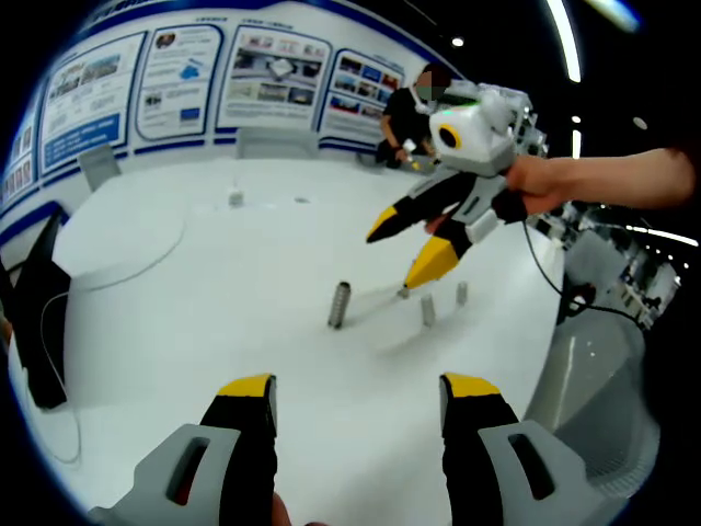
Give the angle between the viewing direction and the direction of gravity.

58 deg.

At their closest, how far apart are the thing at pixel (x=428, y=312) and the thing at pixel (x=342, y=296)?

10.7 centimetres.

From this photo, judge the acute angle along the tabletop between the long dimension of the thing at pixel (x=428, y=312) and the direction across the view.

81 deg.

